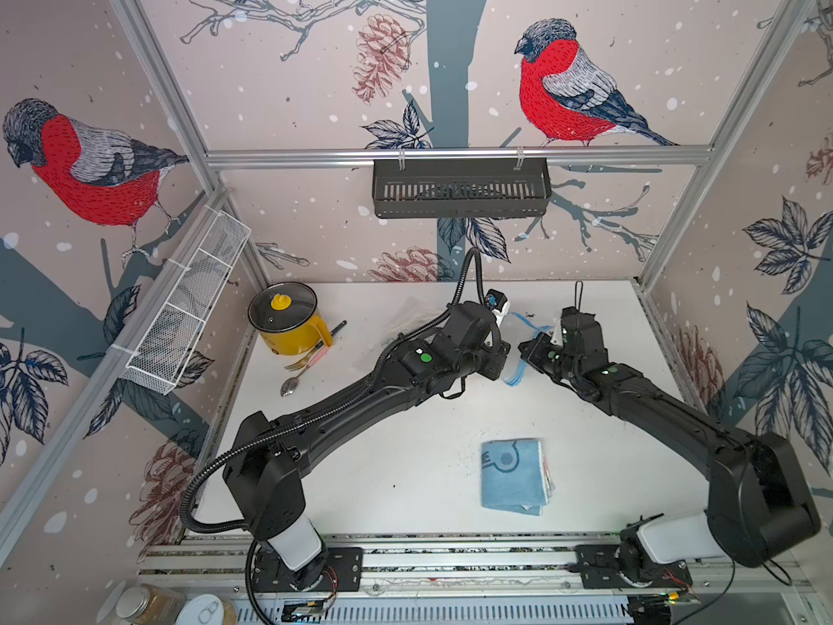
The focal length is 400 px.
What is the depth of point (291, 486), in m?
0.423
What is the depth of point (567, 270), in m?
1.248
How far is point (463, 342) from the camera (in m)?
0.581
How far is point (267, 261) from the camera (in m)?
1.216
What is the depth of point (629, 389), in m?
0.598
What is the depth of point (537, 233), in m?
1.152
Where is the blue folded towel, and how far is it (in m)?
(517, 477), 0.841 m
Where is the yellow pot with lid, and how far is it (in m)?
(287, 320), 0.983 m
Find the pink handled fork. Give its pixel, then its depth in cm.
(294, 377), 100.9 cm
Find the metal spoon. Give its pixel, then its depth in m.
(290, 386), 1.010 m
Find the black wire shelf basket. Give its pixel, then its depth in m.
(405, 188), 0.956 m
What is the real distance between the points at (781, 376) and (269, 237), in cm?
123.9
